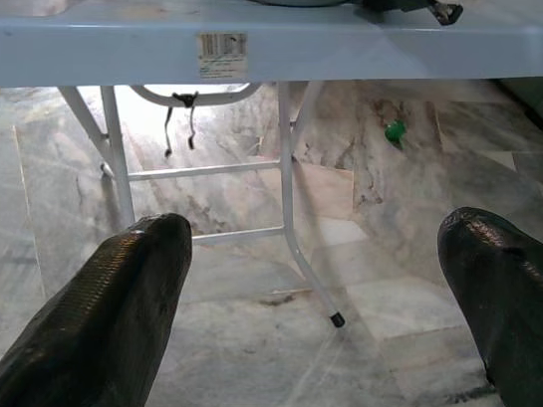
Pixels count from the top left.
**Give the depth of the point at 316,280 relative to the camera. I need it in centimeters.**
I'd say 93.3 centimeters.

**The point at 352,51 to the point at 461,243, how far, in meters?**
Close to 0.253 meters.

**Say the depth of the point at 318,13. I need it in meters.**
Somewhere near 0.301 meters.

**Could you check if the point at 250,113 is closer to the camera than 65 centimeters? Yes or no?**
No

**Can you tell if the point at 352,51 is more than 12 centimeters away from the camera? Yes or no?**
Yes

